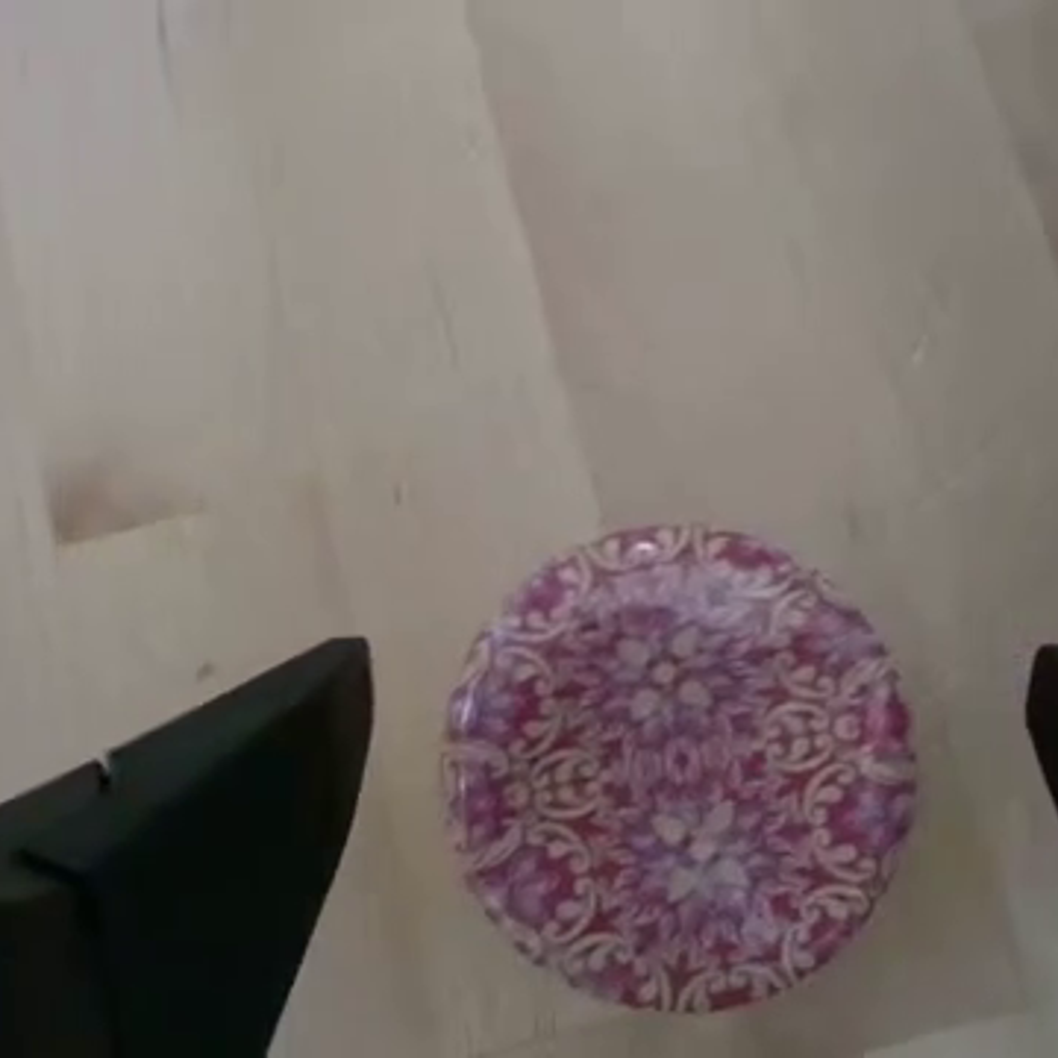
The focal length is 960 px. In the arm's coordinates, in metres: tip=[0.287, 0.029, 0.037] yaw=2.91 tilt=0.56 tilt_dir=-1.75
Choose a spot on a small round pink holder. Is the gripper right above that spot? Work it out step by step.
Small round pink holder: at (683, 771)
Spot straight below the gripper: (706, 690)
Offset right in the picture ≈ -0.003 m
Offset up in the picture ≈ -0.011 m
Picture right, in the arm's axes = (cos(yaw), sin(yaw)) = (cos(2.91), sin(2.91)) = (-0.973, 0.230)
Picture up, in the arm's axes = (-sin(yaw), cos(yaw)) = (-0.230, -0.973)
Move = offset right × picture right + offset up × picture up = -0.003 × (-0.973, 0.230) + (-0.011) × (-0.230, -0.973) = (0.005, 0.010) m
New position = tip + move = (0.287, 0.029) + (0.005, 0.010) = (0.292, 0.039) m
Length of the move = √(0.005² + 0.010²) = 0.011 m
Lined up (within 0.02 m)? 0.011 < 0.02, so yes
